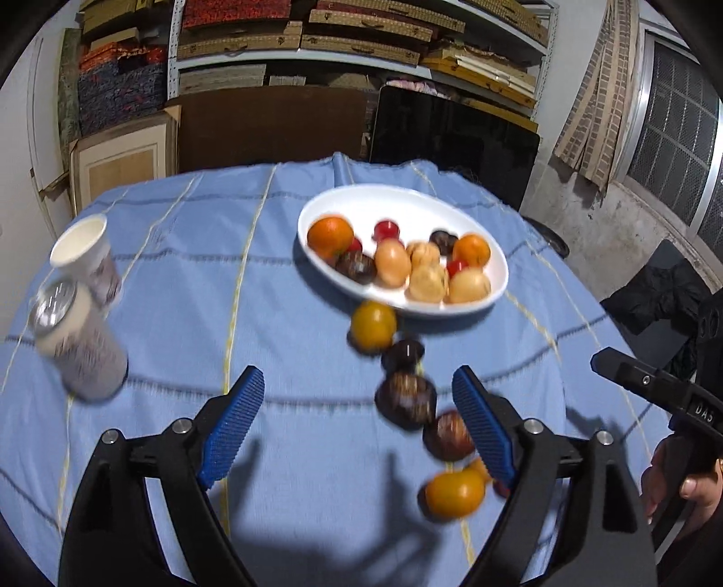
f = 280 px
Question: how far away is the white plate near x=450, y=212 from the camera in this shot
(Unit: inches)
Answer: It's 15.5 in away.

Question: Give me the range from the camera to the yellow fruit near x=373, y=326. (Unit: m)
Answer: About 0.216 m from the camera.

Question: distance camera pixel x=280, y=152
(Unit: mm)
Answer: Roughly 1076 mm from the viewpoint.

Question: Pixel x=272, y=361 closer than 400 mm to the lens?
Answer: Yes

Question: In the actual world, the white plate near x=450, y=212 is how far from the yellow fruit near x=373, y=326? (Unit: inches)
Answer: Looks like 10.6 in.

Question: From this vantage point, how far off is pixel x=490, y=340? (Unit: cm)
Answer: It's 26.3 cm away.

